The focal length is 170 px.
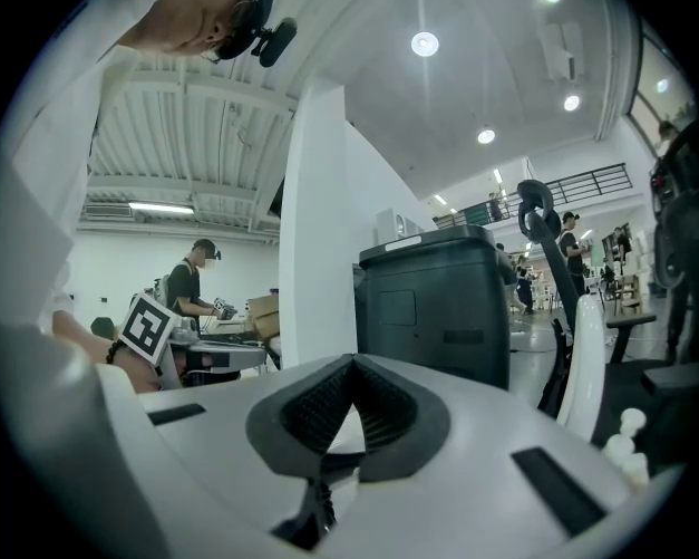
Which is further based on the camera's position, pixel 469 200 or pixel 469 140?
pixel 469 200

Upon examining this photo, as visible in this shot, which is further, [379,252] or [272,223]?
[272,223]

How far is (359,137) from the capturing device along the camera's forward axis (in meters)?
2.134

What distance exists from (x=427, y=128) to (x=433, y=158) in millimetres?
1018

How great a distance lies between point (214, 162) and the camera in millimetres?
1651

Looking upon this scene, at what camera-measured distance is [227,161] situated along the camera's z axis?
169.4 cm

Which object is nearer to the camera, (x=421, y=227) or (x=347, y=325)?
(x=347, y=325)

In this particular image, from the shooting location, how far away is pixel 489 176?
3665mm

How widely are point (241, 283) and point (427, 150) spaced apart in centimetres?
581.8

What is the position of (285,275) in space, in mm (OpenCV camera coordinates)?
(-234, -16, 602)

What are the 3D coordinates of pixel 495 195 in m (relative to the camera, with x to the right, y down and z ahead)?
(4.259, -2.427, 3.672)

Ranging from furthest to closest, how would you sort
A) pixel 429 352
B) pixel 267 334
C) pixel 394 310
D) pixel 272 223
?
pixel 272 223, pixel 267 334, pixel 394 310, pixel 429 352

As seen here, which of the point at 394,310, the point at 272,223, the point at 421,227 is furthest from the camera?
the point at 272,223

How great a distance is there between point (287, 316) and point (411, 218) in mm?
2700

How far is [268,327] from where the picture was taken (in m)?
1.652

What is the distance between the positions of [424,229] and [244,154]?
9.766ft

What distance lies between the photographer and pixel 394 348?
1.945 feet

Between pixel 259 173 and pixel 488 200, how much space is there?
578.2 cm

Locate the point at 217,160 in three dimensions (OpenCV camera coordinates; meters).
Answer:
(-1.771, -1.584, 1.632)

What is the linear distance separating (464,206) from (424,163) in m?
1.863

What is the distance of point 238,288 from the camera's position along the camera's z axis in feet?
10.918

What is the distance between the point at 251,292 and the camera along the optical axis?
3476 mm

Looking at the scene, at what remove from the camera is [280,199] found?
2819mm
